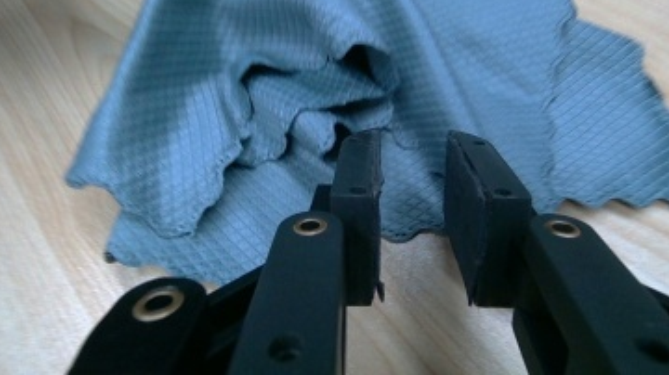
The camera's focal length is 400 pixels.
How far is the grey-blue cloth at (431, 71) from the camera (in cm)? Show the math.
Real size ≈ 16.7 cm
Edges: (89, 125), (629, 40)
Size in pixels = sqrt((629 - 89)^2 + (125 - 40)^2) = 547 px
Depth = focal length * real size / size in pixels = 400 * 16.7 / 547 = 12.2 cm
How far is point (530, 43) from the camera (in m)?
0.138
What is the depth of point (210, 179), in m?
0.105
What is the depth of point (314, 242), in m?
0.065
